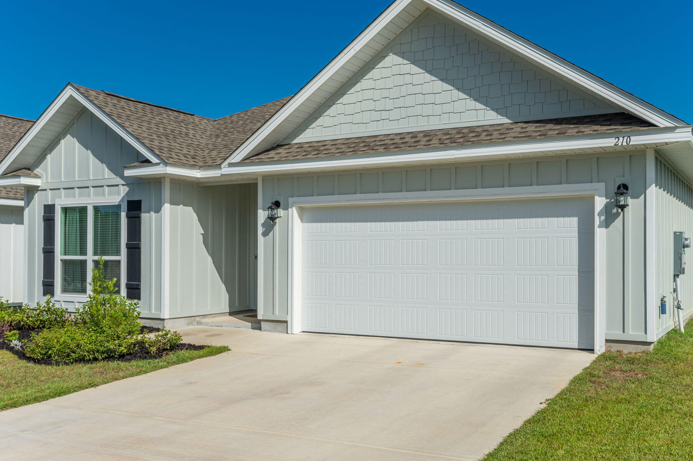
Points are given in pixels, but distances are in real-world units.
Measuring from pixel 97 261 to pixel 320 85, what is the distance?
6.09 metres

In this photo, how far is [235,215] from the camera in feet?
46.9

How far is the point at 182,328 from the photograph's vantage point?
12881mm

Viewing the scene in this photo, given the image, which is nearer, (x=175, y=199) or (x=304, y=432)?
(x=304, y=432)

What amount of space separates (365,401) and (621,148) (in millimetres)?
5103

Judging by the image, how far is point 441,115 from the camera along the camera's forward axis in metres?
10.9

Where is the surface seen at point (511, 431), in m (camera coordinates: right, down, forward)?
(1.48, 1.80, 5.76)

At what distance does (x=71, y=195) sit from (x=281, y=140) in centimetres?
512

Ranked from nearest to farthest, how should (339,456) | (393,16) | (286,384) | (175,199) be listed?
(339,456) → (286,384) → (393,16) → (175,199)

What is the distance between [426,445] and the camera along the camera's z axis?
5.48 m

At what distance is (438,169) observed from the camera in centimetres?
1057

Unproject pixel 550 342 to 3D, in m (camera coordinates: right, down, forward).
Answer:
(3.09, 1.71, 9.76)

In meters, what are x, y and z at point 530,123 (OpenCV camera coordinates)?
(2.89, -1.68, 10.05)

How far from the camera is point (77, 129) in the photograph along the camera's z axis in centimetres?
1410

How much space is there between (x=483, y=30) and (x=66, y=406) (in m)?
7.93

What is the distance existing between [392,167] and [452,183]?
3.48 ft

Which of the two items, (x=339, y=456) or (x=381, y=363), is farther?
(x=381, y=363)

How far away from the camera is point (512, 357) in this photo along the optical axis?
30.4 feet

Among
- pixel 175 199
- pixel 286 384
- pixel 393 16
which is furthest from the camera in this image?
pixel 175 199

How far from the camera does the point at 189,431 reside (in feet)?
19.9

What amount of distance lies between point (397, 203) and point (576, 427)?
19.3 feet

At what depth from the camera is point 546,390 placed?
724cm

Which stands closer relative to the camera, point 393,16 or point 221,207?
point 393,16
